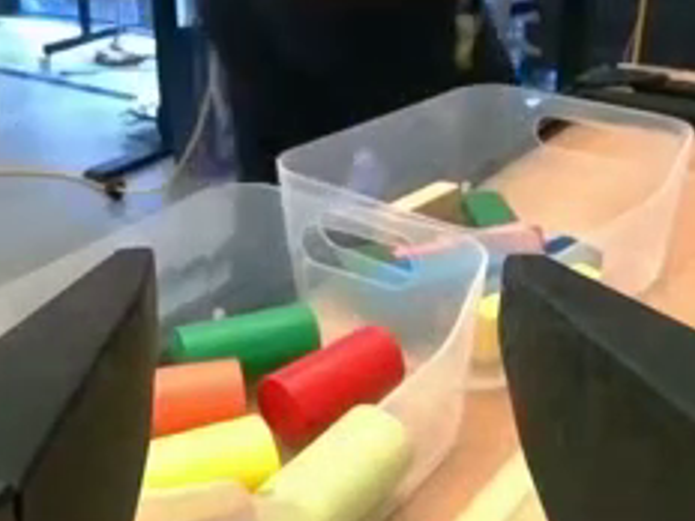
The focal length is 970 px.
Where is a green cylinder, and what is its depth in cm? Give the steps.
Pixel: (265, 336)
Endpoints: (173, 361), (319, 332)
Span in the image = sqrt((319 - 173)^2 + (361 - 332)^2) = 149 px
Physical span: about 6.4 cm
Depth = focal length * physical span / span in the image = 970 * 6.4 / 149 = 41.7 cm
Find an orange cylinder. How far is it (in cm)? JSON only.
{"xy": [199, 390], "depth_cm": 37.8}
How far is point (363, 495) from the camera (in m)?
0.333
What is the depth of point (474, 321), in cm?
37.3
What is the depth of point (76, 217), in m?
2.796
